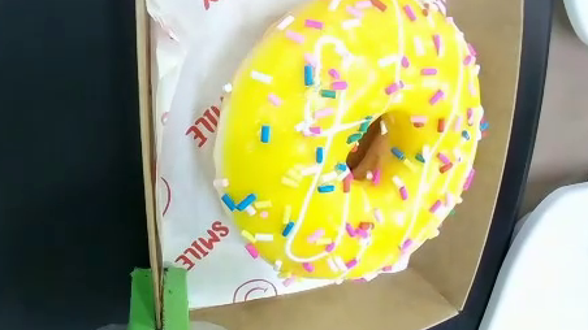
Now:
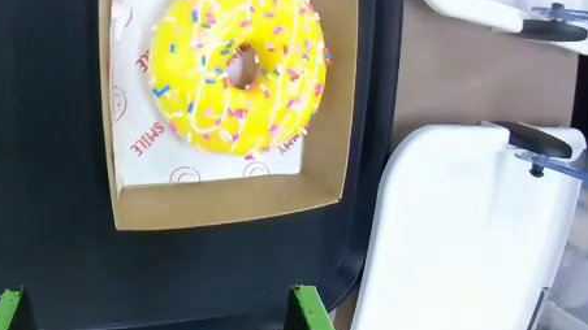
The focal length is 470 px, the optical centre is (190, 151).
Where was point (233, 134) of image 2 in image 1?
[348, 260]
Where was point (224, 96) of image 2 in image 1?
[342, 207]
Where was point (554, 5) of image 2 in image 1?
out of view
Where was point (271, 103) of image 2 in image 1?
[408, 208]
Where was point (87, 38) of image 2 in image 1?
[106, 93]
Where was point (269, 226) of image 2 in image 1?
out of view
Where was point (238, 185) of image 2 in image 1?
[331, 295]
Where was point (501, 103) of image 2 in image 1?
out of view
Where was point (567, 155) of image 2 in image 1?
out of view
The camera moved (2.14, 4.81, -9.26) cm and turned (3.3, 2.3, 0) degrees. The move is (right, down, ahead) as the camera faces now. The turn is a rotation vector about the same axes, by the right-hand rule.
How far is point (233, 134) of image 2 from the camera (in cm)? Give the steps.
In image 1: (348, 260)
Lens distortion: too large to triangulate
Depth ≈ 22.5 cm
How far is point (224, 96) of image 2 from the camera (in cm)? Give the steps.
In image 1: (342, 207)
Lens distortion: too large to triangulate
Depth ≈ 21.8 cm
